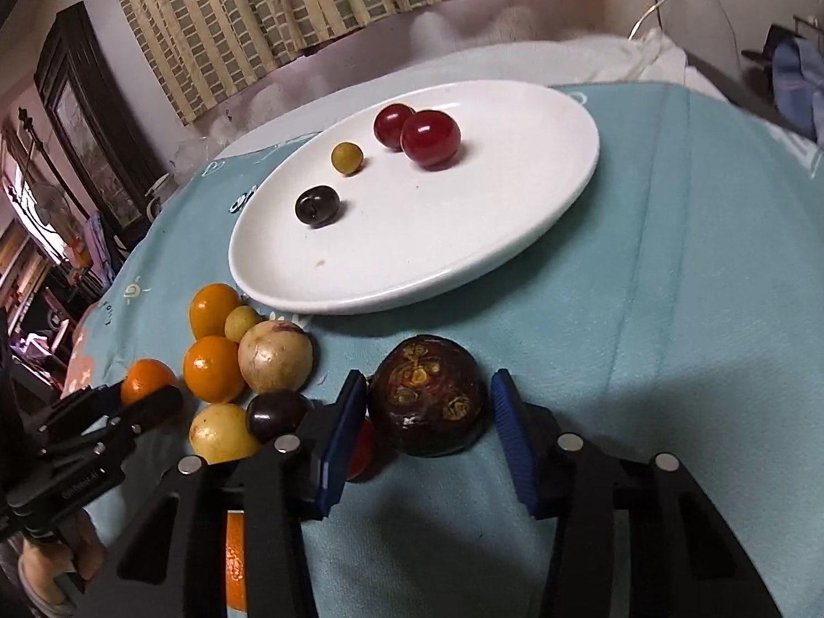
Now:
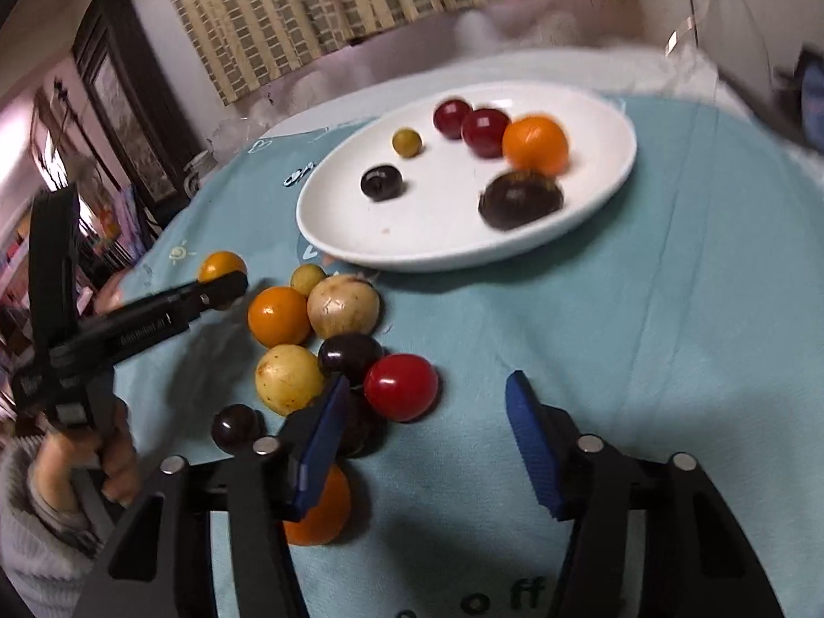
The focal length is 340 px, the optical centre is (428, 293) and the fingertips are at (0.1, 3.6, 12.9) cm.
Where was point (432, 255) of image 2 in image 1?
[368, 293]
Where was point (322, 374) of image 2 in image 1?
[253, 436]
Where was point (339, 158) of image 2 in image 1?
[275, 182]
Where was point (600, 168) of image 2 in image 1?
[561, 170]
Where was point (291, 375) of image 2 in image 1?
[220, 441]
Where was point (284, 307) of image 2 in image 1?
[215, 359]
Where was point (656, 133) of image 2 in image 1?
[621, 124]
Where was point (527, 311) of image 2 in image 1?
[478, 351]
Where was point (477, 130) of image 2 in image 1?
[417, 138]
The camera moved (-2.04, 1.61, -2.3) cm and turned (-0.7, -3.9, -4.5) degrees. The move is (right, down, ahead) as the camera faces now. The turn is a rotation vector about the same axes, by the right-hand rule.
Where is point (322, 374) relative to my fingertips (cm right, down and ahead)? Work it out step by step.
In image 1: (253, 436)
Lens distortion: too large to triangulate
Depth ≈ 14.8 cm
Right of the camera ≈ -4.9 cm
Down from the camera ≈ 3.7 cm
From the fingertips = (right, down, depth) − fingertips = (-4.9, 3.7, 14.8) − (0.1, 3.6, 12.9) = (-5.0, 0.1, 1.9) cm
Between the fingers? no
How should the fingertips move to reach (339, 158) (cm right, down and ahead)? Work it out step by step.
In image 1: (275, 182)
Lens distortion: too large to triangulate
Depth ≈ 29.2 cm
Right of the camera ≈ -8.4 cm
Down from the camera ≈ -12.6 cm
From the fingertips = (right, down, depth) − fingertips = (-8.4, -12.6, 29.2) − (0.1, 3.6, 12.9) = (-8.5, -16.2, 16.3) cm
Between the fingers? no
